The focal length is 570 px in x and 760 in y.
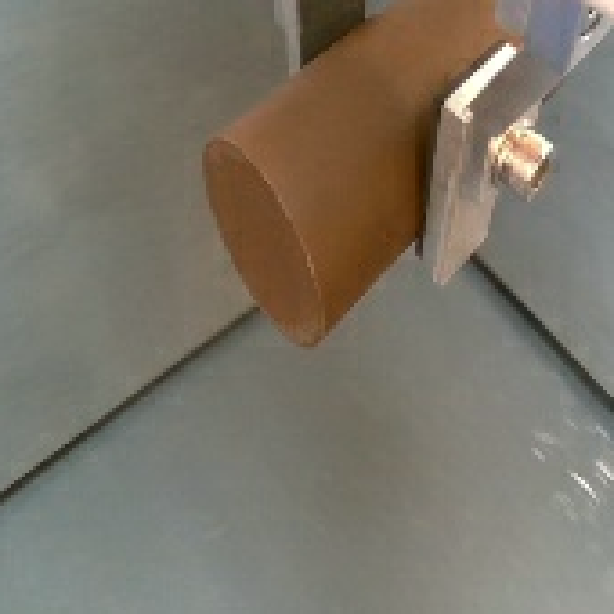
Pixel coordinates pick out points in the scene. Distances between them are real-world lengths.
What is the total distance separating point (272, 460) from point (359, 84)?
196 millimetres

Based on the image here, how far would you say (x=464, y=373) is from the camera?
1.052ft

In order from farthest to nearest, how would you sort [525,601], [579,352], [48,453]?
[579,352] → [48,453] → [525,601]

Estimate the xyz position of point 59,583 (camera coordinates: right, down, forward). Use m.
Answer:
(-0.111, 0.094, 0.264)

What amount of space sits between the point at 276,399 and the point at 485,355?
12.4 centimetres

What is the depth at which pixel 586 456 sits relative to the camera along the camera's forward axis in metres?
0.29

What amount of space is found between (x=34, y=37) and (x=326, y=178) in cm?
21.7

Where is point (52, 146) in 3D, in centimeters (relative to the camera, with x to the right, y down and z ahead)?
(-12.2, -5.8, 27.8)

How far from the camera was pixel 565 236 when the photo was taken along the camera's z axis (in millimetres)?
323

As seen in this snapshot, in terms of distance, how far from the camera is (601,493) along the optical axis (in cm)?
28.6

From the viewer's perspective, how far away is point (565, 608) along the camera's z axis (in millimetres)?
257

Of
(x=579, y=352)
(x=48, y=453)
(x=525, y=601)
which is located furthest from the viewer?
(x=579, y=352)

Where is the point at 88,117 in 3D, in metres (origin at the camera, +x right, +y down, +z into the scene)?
(-0.107, -0.070, 0.285)

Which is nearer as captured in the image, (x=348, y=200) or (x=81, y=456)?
(x=348, y=200)

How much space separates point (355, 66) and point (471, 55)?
0.100 feet

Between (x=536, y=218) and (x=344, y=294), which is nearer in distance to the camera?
(x=344, y=294)

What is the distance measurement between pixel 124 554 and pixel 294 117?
8.14 inches

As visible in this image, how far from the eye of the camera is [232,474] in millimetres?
290

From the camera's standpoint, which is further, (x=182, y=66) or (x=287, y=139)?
(x=182, y=66)

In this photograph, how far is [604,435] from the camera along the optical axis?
302 mm

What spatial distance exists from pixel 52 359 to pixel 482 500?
22.0cm

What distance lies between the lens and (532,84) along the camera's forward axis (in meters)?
0.11

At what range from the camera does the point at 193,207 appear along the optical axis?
0.31m
